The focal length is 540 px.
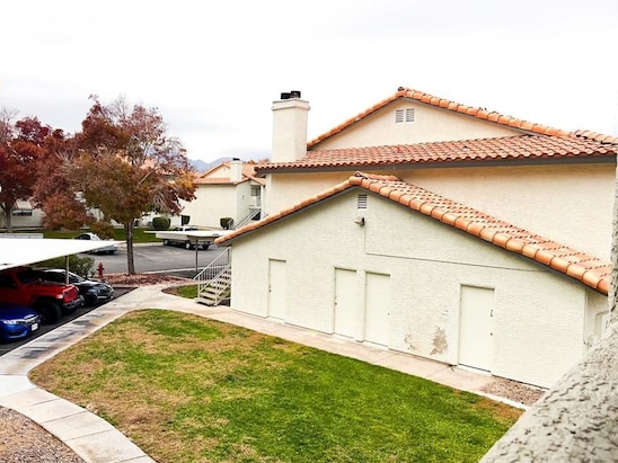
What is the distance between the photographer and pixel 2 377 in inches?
459

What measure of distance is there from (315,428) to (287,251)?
8.70 meters

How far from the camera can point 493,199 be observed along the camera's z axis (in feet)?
48.4

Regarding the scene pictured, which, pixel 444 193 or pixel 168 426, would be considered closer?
pixel 168 426

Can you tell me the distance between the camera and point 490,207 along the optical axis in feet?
48.6

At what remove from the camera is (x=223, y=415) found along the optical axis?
9536 millimetres

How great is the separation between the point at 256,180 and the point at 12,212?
23649 mm

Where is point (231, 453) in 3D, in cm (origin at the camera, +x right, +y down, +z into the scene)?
(-115, 332, 804)

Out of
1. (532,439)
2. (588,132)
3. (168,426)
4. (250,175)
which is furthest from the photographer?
(250,175)

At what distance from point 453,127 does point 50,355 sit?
1345cm

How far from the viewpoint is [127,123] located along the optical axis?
25650mm

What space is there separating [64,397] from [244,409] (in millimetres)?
3626

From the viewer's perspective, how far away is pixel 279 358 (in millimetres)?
13261

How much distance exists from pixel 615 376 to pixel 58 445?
8.70 meters

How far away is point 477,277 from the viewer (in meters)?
12.7

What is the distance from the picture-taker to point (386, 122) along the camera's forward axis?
19.0 metres

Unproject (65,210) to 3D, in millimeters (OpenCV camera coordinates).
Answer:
(-10659, -941, 23739)

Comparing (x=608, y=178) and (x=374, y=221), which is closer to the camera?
(x=608, y=178)

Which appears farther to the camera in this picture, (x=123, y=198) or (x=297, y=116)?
(x=123, y=198)

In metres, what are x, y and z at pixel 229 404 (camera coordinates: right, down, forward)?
(-1.48, 3.24, 10.03)

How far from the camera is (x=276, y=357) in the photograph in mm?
13356

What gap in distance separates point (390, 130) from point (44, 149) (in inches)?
844

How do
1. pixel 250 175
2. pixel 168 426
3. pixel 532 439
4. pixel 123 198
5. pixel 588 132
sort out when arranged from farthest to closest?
pixel 250 175
pixel 123 198
pixel 588 132
pixel 168 426
pixel 532 439
